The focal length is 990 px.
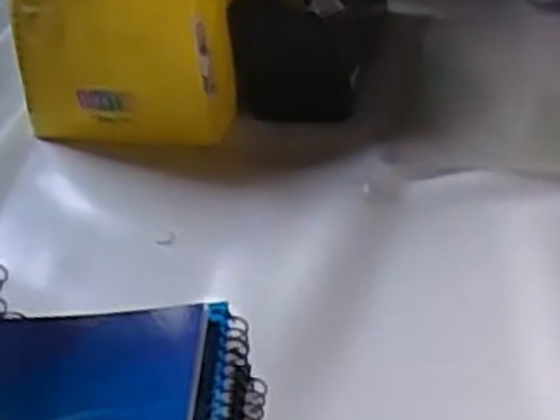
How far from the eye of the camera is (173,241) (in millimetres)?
654

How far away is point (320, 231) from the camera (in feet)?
2.099

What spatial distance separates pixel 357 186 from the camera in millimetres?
672

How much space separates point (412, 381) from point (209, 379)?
23.6 centimetres

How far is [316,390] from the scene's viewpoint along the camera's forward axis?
527mm

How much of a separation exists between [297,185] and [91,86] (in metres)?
0.173

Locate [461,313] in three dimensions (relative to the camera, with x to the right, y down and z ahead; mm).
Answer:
(105, 60, 564)

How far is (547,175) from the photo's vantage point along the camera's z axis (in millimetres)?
656

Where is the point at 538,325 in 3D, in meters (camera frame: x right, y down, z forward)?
(0.145, 0.064, 0.544)

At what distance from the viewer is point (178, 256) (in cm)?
63.6

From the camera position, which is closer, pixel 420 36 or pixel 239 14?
pixel 239 14

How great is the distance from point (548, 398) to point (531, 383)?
0.014m

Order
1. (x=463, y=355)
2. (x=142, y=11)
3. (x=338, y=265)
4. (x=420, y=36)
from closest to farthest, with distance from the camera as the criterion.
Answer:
1. (x=463, y=355)
2. (x=338, y=265)
3. (x=142, y=11)
4. (x=420, y=36)

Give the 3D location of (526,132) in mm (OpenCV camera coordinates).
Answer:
(178, -56, 710)

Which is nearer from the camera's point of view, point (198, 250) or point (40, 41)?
point (198, 250)

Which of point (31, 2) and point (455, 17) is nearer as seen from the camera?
point (31, 2)

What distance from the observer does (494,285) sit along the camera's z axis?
576 mm

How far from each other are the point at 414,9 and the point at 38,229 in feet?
1.382

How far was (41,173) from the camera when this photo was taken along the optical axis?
2.427 feet

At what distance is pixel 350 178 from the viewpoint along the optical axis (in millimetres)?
683

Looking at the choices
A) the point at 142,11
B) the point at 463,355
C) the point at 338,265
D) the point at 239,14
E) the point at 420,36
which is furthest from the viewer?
the point at 420,36

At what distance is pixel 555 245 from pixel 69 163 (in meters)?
0.362

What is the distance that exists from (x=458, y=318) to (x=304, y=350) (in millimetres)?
91
